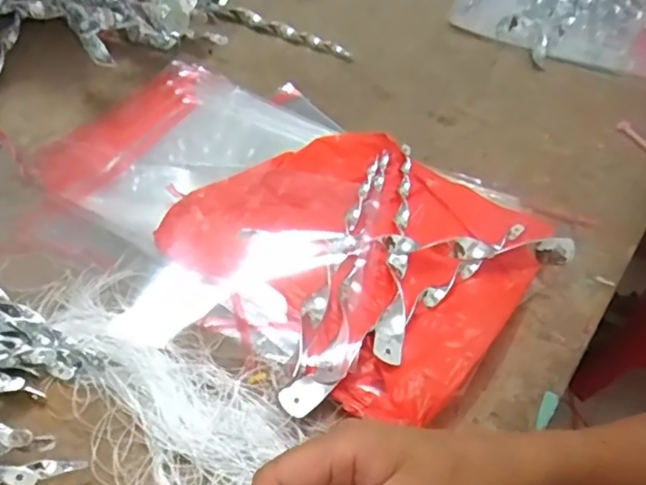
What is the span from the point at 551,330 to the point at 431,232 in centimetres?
14.5

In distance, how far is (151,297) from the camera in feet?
1.579

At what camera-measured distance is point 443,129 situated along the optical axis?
73.0 centimetres

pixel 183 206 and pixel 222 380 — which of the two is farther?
pixel 183 206

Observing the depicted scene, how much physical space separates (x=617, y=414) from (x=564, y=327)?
937 mm

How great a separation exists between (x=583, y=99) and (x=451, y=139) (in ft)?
0.715

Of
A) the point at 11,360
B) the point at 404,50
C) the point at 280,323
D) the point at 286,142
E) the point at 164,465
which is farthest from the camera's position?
the point at 404,50

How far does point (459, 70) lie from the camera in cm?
82.0

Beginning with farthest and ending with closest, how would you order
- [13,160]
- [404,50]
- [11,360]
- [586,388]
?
[586,388]
[404,50]
[13,160]
[11,360]

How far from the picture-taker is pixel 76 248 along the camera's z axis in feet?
1.714

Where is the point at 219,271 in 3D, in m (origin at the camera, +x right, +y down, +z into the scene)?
(-0.087, 0.026, 0.507)

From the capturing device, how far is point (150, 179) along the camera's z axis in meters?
0.585

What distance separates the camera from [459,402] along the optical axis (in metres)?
0.440

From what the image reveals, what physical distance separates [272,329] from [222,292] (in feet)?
0.174

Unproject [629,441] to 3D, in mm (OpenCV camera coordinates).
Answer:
(159, 103, 299)

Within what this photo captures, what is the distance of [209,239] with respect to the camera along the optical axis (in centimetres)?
52.1

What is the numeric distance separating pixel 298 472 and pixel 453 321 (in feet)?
0.861

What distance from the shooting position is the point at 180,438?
39.2 cm

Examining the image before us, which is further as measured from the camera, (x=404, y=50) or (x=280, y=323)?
(x=404, y=50)

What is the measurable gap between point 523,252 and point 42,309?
0.404m

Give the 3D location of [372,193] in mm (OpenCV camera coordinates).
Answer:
(48, -45, 589)

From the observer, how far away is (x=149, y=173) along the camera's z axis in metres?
0.591

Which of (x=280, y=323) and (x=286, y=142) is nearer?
(x=280, y=323)
